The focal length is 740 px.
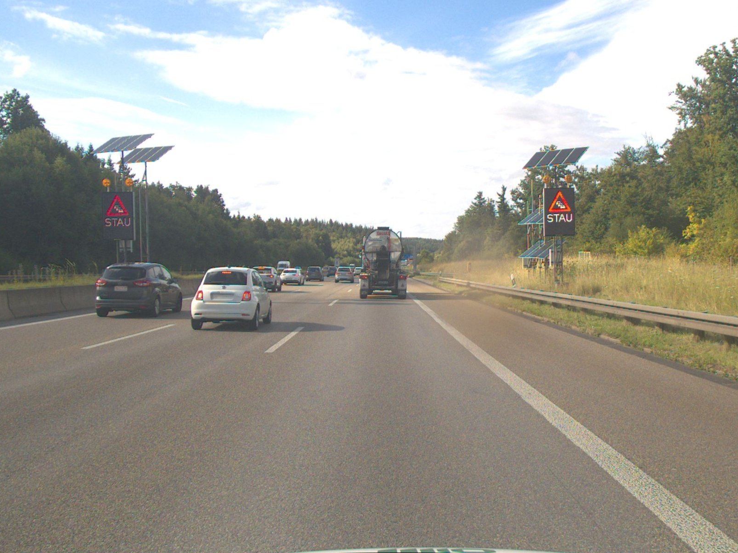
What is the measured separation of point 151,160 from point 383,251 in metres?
12.2

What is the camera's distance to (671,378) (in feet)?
34.9

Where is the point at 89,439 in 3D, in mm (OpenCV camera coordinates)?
(-2485, 1382, 6732)

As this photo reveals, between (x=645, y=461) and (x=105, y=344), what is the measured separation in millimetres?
11795

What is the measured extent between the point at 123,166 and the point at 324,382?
1058 inches

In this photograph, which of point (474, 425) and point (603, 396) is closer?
point (474, 425)

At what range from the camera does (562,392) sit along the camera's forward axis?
9.32m

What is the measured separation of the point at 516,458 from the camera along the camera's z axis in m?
6.05

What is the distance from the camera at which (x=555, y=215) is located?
3309 centimetres

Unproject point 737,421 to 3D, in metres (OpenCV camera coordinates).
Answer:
(3.80, 1.43, 7.56)

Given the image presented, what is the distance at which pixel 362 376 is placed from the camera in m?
10.5

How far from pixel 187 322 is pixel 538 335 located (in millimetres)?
9931

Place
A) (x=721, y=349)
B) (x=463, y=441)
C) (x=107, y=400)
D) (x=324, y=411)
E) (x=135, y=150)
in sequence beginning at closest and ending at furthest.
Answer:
1. (x=463, y=441)
2. (x=324, y=411)
3. (x=107, y=400)
4. (x=721, y=349)
5. (x=135, y=150)

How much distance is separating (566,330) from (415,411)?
38.0 feet

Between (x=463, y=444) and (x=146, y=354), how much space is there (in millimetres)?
8421

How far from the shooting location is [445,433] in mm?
6890

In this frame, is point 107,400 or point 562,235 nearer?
point 107,400

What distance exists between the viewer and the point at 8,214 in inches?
2739

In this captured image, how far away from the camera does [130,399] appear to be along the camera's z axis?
882 centimetres

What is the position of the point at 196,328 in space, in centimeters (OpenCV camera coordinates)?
(-398, 115, 1738)

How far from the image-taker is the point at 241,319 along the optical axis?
17402 millimetres

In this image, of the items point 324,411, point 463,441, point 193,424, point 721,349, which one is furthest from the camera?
point 721,349
